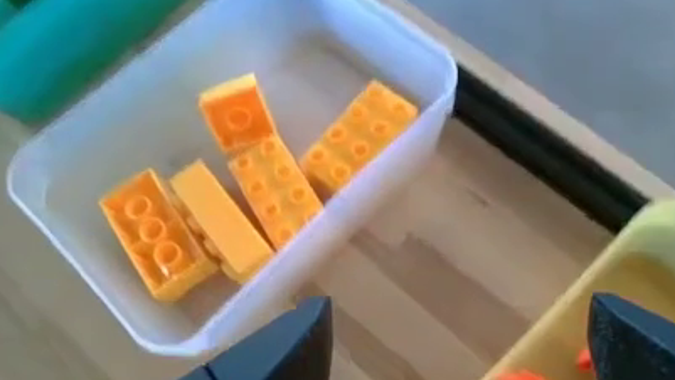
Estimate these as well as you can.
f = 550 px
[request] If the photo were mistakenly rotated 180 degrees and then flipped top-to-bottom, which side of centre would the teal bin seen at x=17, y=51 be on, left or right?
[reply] right
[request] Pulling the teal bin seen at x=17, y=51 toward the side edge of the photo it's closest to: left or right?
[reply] left
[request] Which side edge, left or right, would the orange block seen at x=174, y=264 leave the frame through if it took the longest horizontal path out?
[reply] right
